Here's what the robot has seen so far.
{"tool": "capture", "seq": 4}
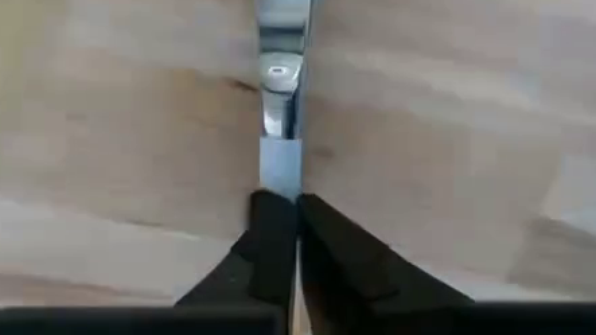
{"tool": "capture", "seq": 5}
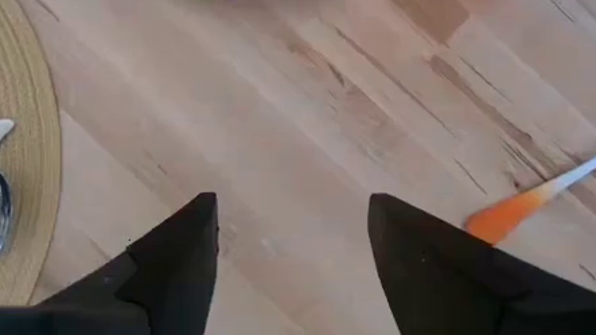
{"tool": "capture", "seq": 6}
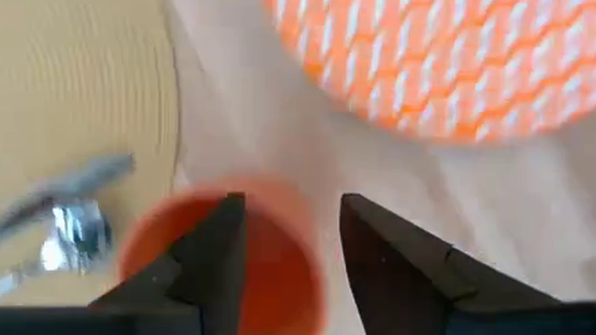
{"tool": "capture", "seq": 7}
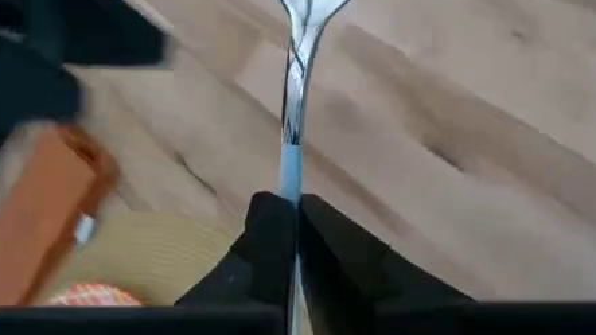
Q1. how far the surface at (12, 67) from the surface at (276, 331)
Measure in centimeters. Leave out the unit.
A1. 10.8

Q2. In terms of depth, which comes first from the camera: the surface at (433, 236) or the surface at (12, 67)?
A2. surface at (12, 67)

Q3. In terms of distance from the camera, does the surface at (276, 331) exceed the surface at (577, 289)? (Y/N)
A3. N

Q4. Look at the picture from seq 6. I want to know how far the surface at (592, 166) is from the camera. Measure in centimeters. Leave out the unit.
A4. 24.9

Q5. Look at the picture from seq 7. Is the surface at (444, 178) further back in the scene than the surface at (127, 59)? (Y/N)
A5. Y

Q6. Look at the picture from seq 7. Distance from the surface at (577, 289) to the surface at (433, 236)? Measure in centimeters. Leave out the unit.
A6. 7.5

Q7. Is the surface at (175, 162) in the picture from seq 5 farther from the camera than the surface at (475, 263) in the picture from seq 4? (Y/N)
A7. Y

